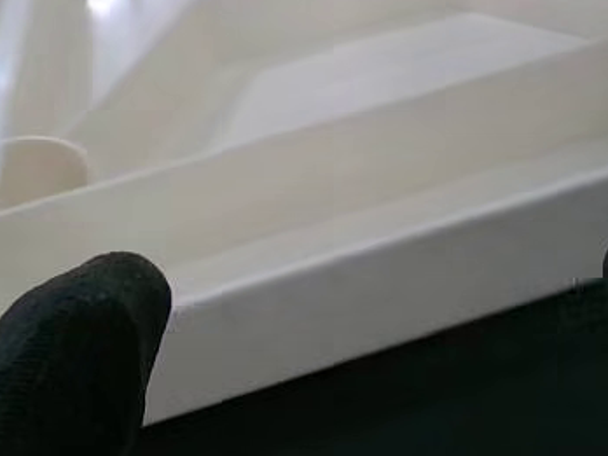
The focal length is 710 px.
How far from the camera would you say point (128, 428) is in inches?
3.40

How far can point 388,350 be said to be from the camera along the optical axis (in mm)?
166

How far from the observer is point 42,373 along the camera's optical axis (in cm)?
7.2

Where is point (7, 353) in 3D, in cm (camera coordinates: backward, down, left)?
(-7.2, 1.2, 2.9)

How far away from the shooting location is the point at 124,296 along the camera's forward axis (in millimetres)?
86

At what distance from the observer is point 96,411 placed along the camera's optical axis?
78 millimetres

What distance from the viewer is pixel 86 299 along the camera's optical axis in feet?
0.266

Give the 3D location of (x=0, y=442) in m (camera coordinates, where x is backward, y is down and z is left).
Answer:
(-0.064, 0.019, 0.026)

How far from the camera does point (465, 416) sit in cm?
15.1

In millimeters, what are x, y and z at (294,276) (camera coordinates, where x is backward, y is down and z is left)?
(-137, 9, 2)

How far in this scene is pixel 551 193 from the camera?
0.450ft

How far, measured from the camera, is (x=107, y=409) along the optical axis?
0.264 ft
